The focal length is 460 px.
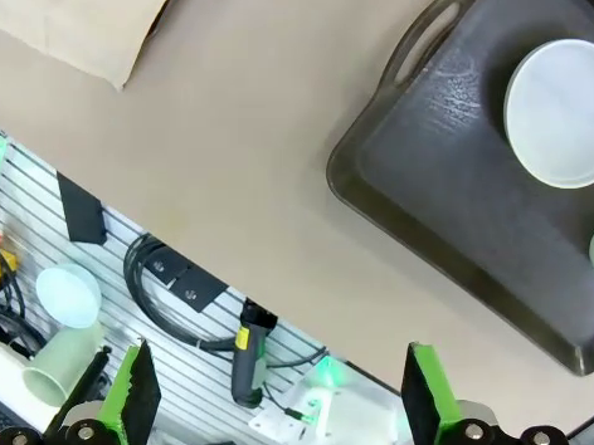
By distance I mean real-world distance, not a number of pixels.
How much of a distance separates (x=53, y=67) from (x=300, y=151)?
0.255 m

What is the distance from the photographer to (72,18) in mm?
338

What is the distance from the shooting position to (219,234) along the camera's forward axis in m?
0.441

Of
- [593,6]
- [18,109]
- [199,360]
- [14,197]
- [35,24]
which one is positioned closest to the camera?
[593,6]

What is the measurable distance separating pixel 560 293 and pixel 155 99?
0.439 m

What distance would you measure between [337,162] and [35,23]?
1.045 ft

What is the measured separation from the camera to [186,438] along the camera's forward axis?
2.725 feet

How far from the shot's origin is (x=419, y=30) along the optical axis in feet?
0.994

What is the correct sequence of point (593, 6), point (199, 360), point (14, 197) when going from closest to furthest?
point (593, 6), point (14, 197), point (199, 360)

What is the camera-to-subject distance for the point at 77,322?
2.146 feet

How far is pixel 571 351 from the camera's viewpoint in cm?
43.7

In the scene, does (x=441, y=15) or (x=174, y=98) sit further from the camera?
(x=174, y=98)

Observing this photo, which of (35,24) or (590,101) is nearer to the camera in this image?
(590,101)

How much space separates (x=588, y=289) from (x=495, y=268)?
0.116 m

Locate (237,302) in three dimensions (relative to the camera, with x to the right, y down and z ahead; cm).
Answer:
(-8.6, 11.6, 65.0)

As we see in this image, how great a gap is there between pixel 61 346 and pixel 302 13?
1.939 feet

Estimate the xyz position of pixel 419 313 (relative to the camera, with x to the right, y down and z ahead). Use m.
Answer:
(0.127, 0.093, 0.452)

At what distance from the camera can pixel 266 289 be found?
1.520 ft

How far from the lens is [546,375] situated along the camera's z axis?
18.42 inches

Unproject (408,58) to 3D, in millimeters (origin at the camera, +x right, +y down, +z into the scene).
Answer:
(90, -131, 342)

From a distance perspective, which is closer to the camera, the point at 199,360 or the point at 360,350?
the point at 360,350

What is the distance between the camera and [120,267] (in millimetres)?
655

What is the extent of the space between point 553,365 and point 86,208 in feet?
2.123
